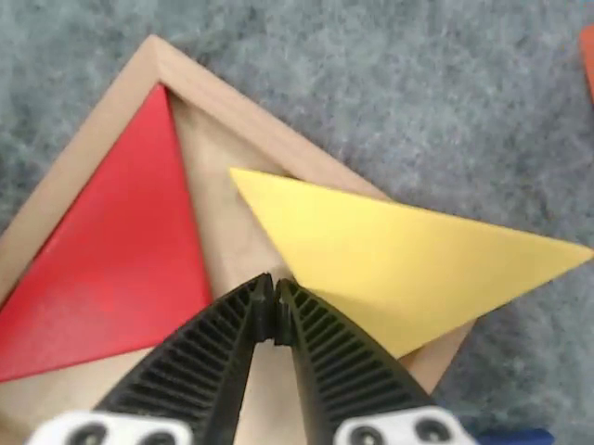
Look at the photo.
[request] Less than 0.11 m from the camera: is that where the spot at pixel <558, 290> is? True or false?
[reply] false
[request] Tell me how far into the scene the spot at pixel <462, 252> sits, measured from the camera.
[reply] about 0.109 m
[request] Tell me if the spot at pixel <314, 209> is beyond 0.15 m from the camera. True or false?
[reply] false
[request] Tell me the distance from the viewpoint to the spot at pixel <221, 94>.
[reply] about 0.118 m
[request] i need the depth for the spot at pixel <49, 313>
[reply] about 0.115 m
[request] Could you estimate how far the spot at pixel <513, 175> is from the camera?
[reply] about 0.137 m
